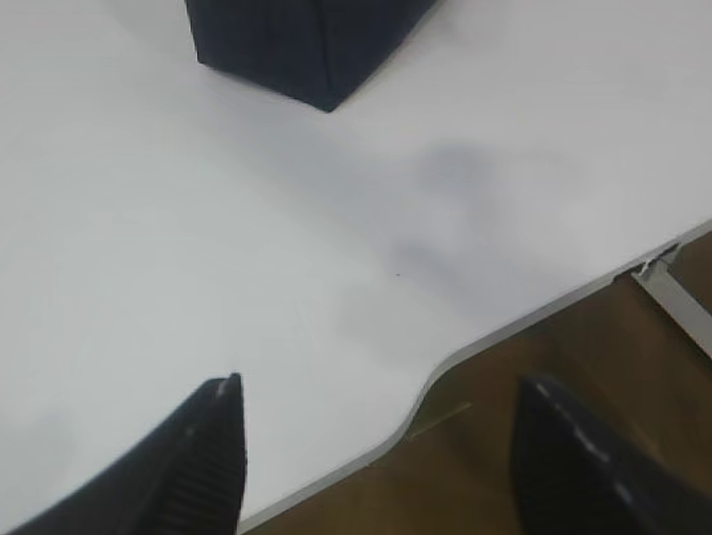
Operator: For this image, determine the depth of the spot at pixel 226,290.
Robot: 37.0 cm.
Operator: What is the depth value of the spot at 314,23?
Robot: 40.8 cm.
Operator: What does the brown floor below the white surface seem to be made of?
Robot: wood or wood-look flooring
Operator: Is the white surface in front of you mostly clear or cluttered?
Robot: mostly clear
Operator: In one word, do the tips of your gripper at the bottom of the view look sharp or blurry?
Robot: blurry
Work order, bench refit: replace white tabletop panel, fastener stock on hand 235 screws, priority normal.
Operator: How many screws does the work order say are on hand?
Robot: 235 screws
